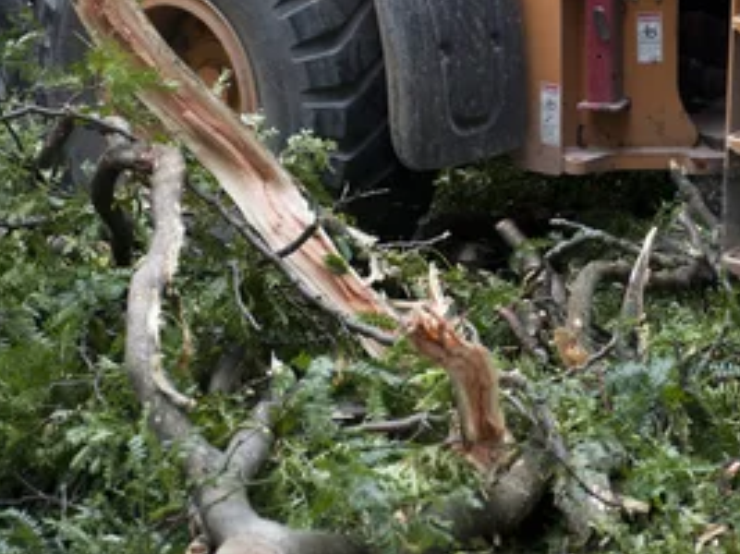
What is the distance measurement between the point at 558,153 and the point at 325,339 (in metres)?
1.64

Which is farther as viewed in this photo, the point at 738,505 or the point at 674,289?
the point at 674,289

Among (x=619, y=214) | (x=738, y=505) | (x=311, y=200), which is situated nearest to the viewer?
(x=738, y=505)

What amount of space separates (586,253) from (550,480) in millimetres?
2228

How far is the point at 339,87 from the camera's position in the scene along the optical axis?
25.1 feet

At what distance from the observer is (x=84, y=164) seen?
729 cm

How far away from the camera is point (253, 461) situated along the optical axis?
5.30 meters

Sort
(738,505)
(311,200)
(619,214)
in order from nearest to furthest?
(738,505) < (311,200) < (619,214)

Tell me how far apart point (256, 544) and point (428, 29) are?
2919mm

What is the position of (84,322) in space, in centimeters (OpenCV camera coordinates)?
(-69, 11, 615)

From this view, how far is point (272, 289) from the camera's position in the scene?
20.7ft

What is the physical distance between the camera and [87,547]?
5.28m

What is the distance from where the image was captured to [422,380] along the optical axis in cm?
574

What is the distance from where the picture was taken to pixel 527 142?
7.75 metres

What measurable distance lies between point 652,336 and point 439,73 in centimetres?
131

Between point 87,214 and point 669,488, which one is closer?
point 669,488

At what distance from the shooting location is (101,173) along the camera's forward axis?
6.47 m

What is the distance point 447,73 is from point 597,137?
52 cm

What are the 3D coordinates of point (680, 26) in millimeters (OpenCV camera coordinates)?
(968, -782, 7796)

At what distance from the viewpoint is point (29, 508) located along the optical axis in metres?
5.84

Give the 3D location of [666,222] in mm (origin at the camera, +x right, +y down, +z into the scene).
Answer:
(908, -164, 7679)

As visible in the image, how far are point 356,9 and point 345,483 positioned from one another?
2.98 m
